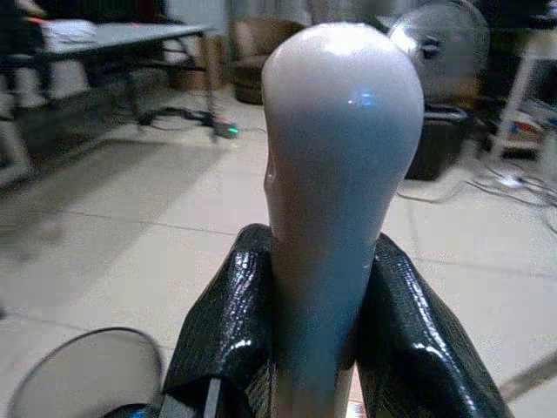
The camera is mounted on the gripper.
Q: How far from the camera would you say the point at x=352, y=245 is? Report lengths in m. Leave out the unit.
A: 0.060
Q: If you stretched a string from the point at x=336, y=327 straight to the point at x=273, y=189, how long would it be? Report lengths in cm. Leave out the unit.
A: 3.0
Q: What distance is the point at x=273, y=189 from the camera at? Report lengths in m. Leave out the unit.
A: 0.060
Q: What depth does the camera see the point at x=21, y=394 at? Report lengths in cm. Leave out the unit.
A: 55.4
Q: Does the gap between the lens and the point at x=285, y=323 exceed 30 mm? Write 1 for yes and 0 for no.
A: 1
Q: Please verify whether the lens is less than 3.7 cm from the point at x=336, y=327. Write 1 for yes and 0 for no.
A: 0
